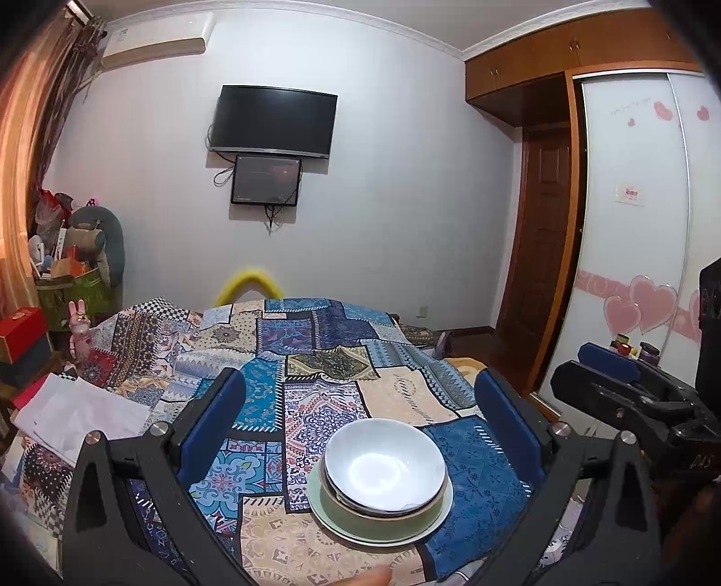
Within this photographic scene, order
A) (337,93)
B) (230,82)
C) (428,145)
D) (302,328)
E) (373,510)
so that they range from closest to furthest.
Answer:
(373,510) → (302,328) → (230,82) → (337,93) → (428,145)

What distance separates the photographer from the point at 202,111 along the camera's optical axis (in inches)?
47.19

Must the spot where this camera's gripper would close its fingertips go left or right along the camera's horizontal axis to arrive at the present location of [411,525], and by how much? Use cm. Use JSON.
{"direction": "right", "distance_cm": 5.4}

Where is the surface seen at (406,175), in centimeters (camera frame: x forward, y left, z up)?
(176.7, -30.6, 79.0)

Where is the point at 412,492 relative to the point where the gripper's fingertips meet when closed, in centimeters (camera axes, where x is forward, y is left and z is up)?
(12.5, -5.9, -20.0)

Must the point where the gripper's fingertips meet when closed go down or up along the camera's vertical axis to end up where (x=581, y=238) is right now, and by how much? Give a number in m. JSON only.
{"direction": "up", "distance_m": 0.303}

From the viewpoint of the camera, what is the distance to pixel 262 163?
1373 mm

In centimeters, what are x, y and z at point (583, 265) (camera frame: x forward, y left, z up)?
(106.2, -112.2, 12.7)

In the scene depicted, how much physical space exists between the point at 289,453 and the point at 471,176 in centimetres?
219.8

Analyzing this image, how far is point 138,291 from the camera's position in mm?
1339

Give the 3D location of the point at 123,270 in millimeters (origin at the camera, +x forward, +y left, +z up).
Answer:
(1236, 1469, 125)

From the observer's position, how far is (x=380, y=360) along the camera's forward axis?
2.488 ft

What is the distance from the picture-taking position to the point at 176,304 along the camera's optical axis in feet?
4.812

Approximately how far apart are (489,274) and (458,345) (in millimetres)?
699

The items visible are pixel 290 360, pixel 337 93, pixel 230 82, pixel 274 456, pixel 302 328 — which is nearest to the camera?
pixel 274 456

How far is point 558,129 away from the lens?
1.529 metres

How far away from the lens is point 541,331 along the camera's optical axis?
6.034ft

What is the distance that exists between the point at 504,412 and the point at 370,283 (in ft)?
5.961

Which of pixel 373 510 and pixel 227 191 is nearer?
pixel 373 510

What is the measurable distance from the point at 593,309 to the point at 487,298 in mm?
1372

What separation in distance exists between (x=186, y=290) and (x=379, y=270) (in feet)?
4.224

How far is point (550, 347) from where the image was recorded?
123.7 centimetres

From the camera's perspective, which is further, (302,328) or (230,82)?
(230,82)

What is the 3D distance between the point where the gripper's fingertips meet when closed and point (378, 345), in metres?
0.701

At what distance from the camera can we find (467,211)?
6.648ft

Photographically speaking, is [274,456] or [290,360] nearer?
[274,456]

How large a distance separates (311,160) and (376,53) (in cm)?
97.4
